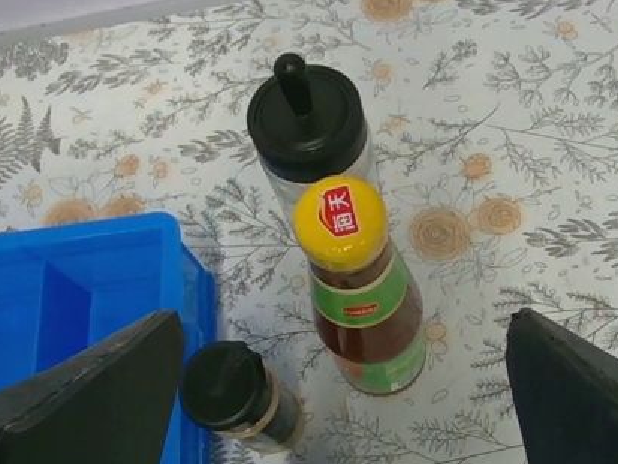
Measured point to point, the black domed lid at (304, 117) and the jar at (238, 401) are 15cm apart.
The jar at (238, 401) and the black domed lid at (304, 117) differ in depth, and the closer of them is the jar.
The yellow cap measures 3cm across.
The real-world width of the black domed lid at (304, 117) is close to 7cm.
